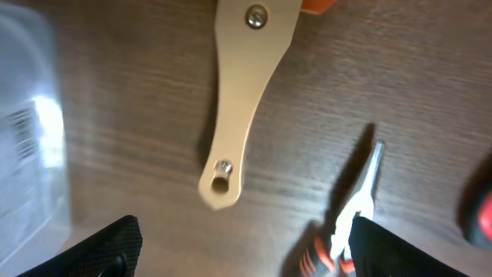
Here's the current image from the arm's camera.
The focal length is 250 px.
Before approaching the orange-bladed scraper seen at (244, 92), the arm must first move 0.0 inches to the right and 1.6 inches up.
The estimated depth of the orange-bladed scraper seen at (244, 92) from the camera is 4.7 inches.
